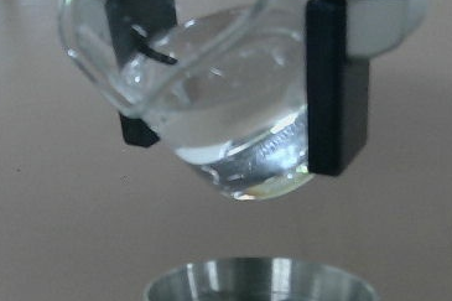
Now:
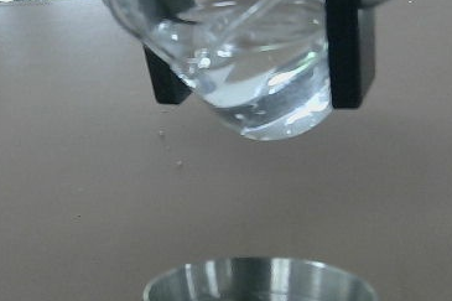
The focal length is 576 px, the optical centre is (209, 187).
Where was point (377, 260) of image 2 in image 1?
[425, 222]
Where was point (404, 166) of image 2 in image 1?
[449, 129]
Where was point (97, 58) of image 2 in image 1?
hidden
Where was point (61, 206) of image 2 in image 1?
[104, 166]
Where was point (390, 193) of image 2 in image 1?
[436, 156]
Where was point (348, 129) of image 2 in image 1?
[390, 92]
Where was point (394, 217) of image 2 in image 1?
[441, 179]
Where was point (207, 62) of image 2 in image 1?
moved
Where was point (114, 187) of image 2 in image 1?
[156, 148]
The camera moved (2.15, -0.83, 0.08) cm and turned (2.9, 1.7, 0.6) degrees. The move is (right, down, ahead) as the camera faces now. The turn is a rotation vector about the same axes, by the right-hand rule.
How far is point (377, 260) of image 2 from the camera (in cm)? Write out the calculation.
Match in image 1: (425, 222)
Lens distortion: small
Without the rotation = (425, 222) rotated by (-2.9, -1.7, -0.6) degrees = (407, 249)
Shift in x = 407 - 377 = 30 px
Pixels from centre = 407 - 209 = 198 px
Depth = (focal length * move right - pixels from centre * move ahead) / shift = (576 * 2.15 - 198 * 0.08) / 30 = (1238.4 - 15.84) / 30 = 1222.56 / 30 = 40.8 cm
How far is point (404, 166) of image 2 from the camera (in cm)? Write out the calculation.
Match in image 1: (449, 129)
Lens distortion: small
Without the rotation = (449, 129) rotated by (-2.9, -1.7, -0.6) degrees = (428, 156)
Shift in x = 428 - 404 = 24 px
Pixels from centre = 428 - 209 = 219 px
Depth = (focal length * move right - pixels from centre * move ahead) / shift = (576 * 2.15 - 219 * 0.08) / 24 = (1238.4 - 17.52) / 24 = 1220.88 / 24 = 50.9 cm
